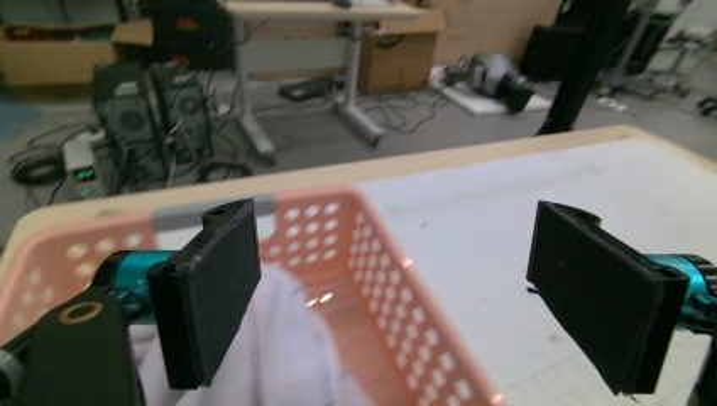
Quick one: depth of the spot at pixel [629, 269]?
6.5 centimetres
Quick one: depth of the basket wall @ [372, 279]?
26.8 centimetres
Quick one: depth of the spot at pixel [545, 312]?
30.9 centimetres
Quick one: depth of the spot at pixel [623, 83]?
310.7 centimetres
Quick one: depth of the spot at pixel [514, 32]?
297.2 centimetres
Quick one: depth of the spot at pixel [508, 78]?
241.9 centimetres
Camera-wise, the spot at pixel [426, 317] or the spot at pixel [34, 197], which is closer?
the spot at pixel [426, 317]
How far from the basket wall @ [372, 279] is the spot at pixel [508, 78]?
252.3 centimetres
